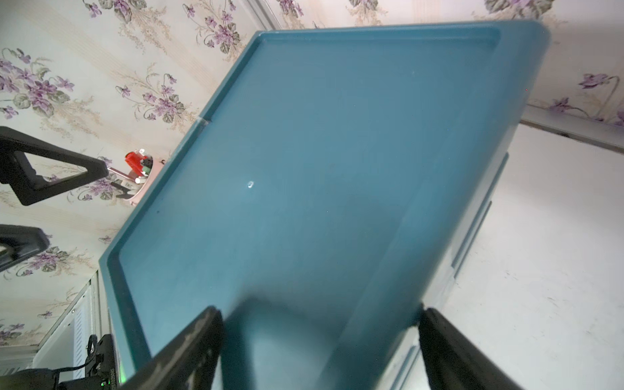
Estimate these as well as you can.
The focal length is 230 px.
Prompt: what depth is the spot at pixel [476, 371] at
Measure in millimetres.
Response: Roughly 63 millimetres.

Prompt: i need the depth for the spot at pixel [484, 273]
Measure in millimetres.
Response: Roughly 232 millimetres.

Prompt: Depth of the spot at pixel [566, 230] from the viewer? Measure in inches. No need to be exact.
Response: Roughly 8 inches.

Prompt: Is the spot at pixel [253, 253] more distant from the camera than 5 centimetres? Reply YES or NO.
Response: YES.

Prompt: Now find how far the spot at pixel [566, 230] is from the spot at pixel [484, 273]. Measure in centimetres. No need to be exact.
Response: Roughly 8 centimetres.

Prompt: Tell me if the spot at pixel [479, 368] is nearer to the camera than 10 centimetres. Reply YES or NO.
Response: YES.

